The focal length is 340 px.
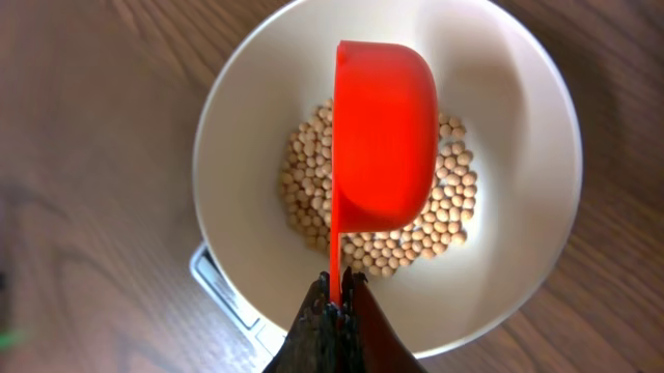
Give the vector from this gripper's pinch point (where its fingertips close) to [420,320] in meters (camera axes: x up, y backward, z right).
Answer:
(-0.027, -0.058, 0.042)

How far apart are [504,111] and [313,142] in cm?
10.8

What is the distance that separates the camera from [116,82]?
0.326 m

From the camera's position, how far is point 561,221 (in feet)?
0.404

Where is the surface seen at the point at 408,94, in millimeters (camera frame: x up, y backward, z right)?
(25, -94, 22)

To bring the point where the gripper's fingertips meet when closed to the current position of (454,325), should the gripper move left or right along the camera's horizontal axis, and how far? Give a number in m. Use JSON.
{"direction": "right", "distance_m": 0.052}

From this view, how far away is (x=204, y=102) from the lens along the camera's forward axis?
0.296 metres

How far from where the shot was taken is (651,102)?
20.4 centimetres

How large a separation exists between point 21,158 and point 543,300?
0.496m

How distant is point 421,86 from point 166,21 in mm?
311

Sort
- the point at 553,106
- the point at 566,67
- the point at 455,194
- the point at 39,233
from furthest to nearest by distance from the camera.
the point at 39,233 > the point at 566,67 > the point at 455,194 > the point at 553,106

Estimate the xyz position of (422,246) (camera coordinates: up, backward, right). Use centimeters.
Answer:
(-3.5, -19.4, 5.4)

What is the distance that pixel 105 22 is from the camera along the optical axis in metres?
0.338

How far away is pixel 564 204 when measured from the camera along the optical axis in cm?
12.4

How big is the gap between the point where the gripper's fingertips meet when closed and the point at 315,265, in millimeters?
107

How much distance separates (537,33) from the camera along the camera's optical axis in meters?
0.225

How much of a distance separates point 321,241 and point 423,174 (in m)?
0.122

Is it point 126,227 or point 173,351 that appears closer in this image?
point 173,351

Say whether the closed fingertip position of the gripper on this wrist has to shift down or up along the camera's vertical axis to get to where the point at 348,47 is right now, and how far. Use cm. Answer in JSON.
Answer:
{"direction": "up", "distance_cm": 7.6}

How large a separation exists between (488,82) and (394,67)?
0.281 ft

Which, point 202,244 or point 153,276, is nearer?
point 202,244

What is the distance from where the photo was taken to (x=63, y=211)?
1.089ft

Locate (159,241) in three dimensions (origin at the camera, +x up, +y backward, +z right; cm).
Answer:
(-5.1, -29.6, -15.0)

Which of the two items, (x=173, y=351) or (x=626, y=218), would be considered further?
(x=173, y=351)

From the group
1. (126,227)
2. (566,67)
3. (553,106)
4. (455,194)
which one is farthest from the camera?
(126,227)

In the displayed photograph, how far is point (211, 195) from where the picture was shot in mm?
173

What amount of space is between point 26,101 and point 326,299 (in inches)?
17.44
